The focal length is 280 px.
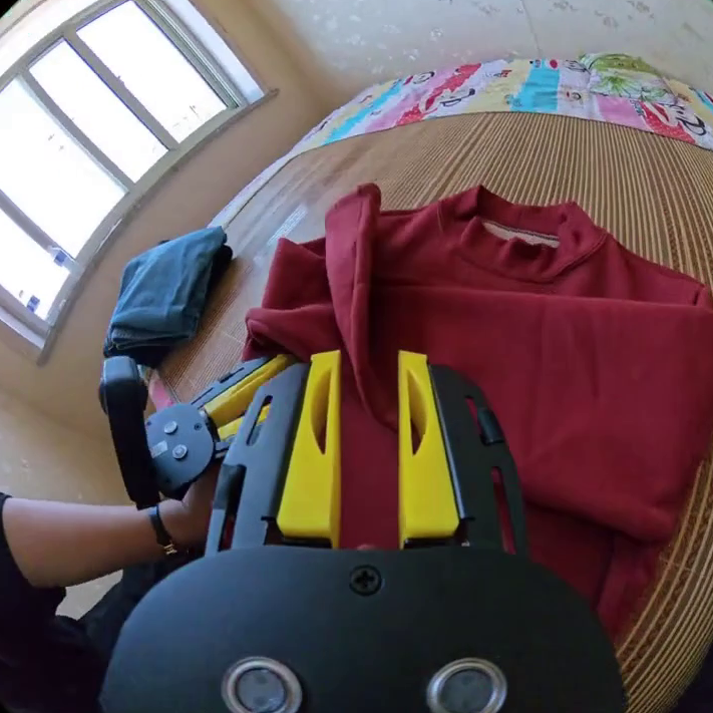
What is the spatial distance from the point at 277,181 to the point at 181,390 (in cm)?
80.1

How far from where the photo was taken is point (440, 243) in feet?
1.100

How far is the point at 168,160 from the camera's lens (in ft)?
3.684

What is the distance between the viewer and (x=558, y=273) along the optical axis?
0.247 meters

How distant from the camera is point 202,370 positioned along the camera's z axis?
0.489 metres

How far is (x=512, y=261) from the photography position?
28.0cm

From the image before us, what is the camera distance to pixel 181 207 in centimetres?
123.2

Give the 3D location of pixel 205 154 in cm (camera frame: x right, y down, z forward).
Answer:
(-85.1, -112.6, 120.9)

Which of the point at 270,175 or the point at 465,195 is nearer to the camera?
the point at 465,195

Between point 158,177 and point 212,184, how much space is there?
12.04 inches

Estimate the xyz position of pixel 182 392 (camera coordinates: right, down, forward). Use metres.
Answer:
(-0.343, 0.069, 0.490)

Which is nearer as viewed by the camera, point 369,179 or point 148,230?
point 369,179

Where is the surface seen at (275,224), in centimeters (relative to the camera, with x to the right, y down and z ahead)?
(-21.0, -34.0, 66.3)

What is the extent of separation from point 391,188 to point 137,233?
55.28 inches

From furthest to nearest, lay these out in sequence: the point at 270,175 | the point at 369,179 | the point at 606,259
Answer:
the point at 270,175, the point at 369,179, the point at 606,259

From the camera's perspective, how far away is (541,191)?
1.067 ft

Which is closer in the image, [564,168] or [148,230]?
[564,168]

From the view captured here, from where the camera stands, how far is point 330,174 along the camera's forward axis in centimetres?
67.4

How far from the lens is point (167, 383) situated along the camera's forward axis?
54.3cm

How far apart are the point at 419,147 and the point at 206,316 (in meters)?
0.630

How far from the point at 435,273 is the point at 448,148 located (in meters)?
0.395

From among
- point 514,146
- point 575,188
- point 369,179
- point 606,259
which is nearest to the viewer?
point 606,259

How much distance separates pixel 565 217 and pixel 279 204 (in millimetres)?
722
